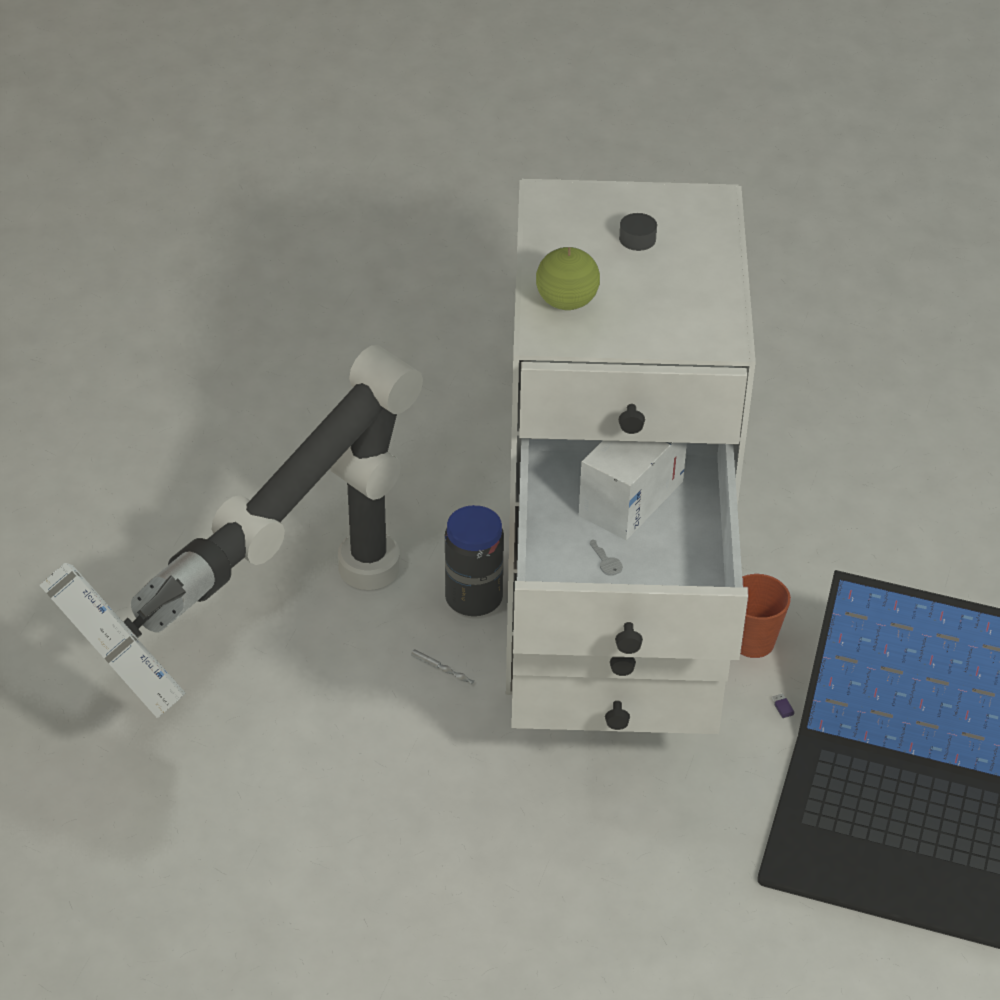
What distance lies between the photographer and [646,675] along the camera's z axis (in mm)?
2374

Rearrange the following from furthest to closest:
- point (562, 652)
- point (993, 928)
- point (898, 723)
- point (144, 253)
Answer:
point (144, 253) > point (898, 723) > point (993, 928) > point (562, 652)

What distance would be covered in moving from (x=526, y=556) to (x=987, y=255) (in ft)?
3.946

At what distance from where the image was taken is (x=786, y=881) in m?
2.447

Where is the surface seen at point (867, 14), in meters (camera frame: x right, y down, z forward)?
(0.613, -0.810, 3.700)

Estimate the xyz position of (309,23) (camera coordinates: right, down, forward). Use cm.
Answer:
(-31.5, -78.7, 365.9)

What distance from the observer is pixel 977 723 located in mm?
2541

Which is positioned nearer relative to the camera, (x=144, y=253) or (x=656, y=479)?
(x=656, y=479)

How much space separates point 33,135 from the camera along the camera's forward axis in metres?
3.429

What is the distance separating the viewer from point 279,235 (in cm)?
326.2

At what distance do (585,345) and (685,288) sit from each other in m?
0.143

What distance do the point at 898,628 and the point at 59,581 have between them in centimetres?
94.8

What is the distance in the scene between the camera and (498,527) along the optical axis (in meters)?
2.658

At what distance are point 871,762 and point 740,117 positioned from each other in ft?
4.244

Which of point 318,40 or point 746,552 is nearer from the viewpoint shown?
point 746,552

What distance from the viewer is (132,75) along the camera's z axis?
3547 mm

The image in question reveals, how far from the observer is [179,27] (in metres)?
3.646
